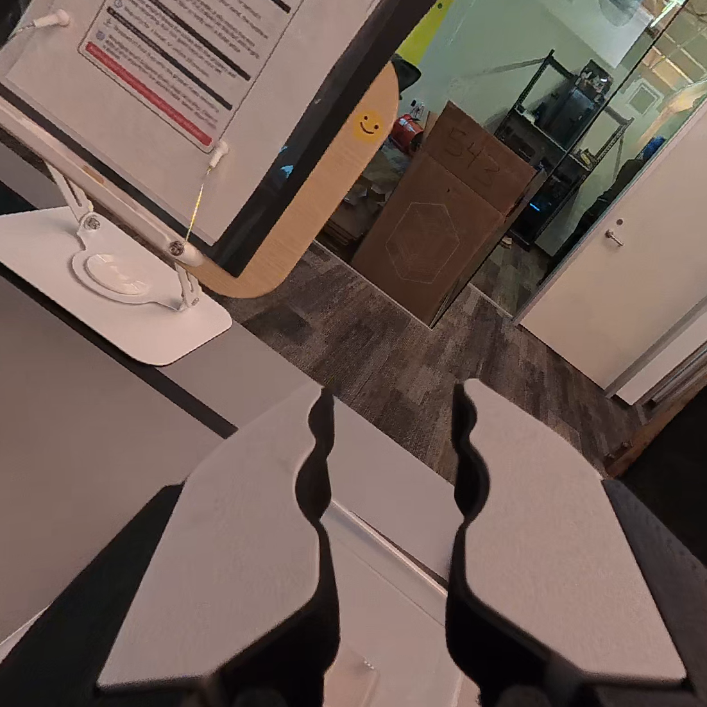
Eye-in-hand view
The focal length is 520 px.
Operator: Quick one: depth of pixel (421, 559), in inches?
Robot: 20.5 in
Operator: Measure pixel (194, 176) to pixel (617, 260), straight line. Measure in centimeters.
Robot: 386.6 cm
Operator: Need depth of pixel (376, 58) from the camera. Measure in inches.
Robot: 17.1 in
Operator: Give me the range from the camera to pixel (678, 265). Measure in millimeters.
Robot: 3576 mm
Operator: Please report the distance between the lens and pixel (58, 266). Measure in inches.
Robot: 22.4 in
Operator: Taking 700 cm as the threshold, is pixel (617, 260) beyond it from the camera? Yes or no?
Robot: no
